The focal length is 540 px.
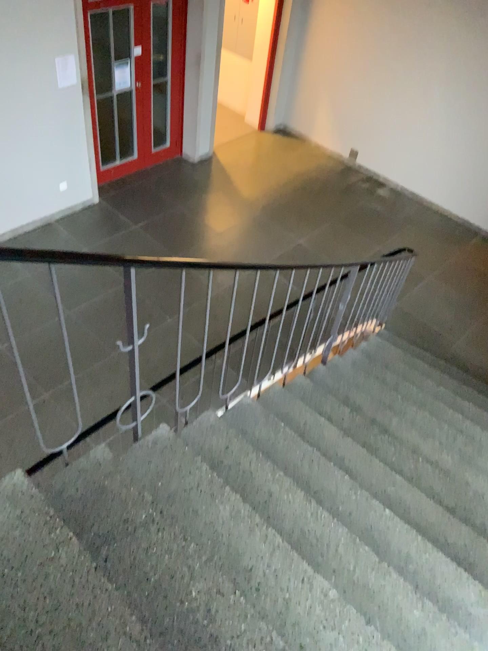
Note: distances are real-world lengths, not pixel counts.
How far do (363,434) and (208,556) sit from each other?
4.92ft

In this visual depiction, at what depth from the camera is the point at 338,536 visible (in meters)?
2.20

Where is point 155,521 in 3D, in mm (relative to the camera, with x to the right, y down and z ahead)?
(-301, 693, 1846)

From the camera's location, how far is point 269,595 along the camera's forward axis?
5.93ft

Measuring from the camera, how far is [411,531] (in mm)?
2439

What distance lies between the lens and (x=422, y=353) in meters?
4.92

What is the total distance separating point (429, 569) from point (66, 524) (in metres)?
1.49

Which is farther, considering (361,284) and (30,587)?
(361,284)

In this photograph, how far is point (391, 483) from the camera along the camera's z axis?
274 cm

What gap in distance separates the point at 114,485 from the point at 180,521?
0.87 ft

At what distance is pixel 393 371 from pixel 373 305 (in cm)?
54

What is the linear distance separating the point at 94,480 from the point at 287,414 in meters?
1.29

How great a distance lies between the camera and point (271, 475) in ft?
7.84

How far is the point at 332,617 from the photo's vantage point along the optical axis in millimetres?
1802

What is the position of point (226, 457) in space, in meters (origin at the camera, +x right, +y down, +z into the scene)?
(-0.07, 0.61, 2.35)

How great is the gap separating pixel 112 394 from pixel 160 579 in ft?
9.66

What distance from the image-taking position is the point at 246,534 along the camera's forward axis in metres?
1.99

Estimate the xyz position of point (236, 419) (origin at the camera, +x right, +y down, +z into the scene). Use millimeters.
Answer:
(-33, 502, 2684)

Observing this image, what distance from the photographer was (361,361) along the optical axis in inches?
161
